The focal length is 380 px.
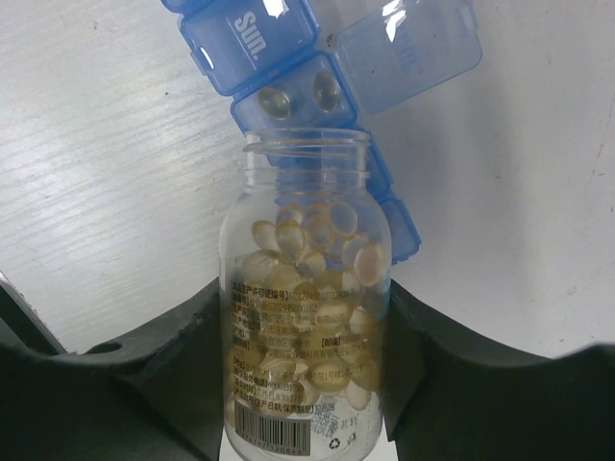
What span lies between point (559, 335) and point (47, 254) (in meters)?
0.260

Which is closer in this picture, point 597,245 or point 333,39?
point 333,39

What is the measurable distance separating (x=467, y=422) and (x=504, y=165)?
0.410 ft

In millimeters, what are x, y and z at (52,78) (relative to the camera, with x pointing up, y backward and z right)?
(60, -143, -99)

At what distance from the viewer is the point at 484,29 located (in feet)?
0.440

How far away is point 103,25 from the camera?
13.6 centimetres

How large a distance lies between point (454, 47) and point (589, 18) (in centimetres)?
4.9

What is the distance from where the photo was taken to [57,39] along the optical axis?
0.451 ft

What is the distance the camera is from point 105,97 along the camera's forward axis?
0.146 m

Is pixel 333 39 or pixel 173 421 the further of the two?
pixel 333 39

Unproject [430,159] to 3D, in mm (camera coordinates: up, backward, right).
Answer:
(31, -156, 51)

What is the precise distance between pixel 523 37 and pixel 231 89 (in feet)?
0.354

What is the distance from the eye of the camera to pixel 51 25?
5.34 inches

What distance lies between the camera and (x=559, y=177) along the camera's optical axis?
6.22 inches

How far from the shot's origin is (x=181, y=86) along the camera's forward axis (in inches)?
5.68

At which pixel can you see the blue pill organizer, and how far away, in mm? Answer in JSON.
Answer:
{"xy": [255, 43], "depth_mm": 117}

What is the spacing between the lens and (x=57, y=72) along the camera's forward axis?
0.467ft

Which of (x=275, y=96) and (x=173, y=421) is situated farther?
(x=275, y=96)
